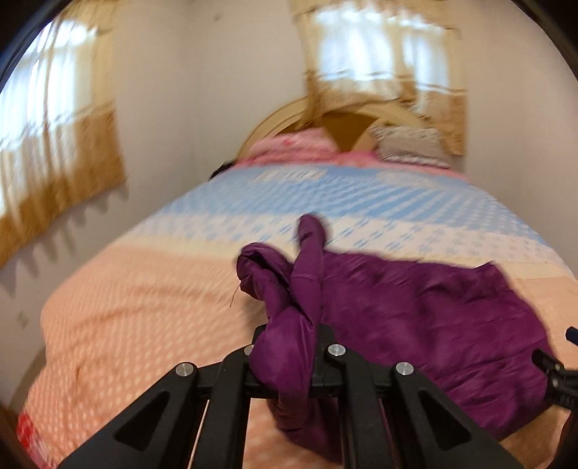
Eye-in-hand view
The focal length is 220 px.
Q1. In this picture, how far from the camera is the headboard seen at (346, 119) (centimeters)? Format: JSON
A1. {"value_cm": 149.1}

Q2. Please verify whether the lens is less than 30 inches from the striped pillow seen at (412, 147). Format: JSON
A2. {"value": false}

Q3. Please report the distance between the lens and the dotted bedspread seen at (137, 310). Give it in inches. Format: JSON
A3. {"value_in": 12.1}

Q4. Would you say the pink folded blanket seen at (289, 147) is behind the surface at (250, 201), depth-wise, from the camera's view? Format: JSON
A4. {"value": true}

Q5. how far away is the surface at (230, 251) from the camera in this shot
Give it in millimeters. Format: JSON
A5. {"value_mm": 463}

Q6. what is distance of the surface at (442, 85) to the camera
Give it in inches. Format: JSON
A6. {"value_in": 43.7}

